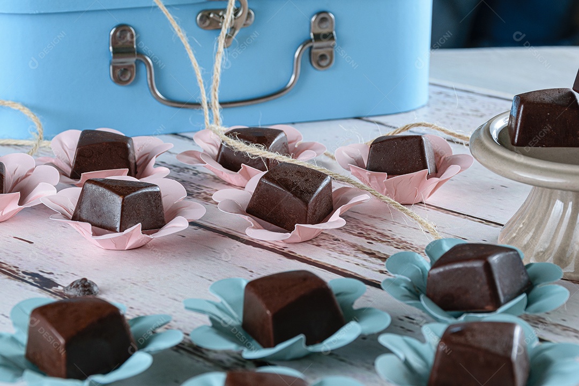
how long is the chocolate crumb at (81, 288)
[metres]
0.013 m
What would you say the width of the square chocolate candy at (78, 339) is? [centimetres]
3.1 cm
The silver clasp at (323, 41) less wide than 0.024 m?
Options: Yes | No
Yes
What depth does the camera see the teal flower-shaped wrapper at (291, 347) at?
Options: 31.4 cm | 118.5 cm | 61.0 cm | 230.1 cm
31.4 cm
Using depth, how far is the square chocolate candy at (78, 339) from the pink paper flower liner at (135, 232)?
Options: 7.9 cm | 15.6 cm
7.9 cm
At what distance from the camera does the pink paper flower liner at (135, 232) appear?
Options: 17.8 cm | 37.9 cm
37.9 cm
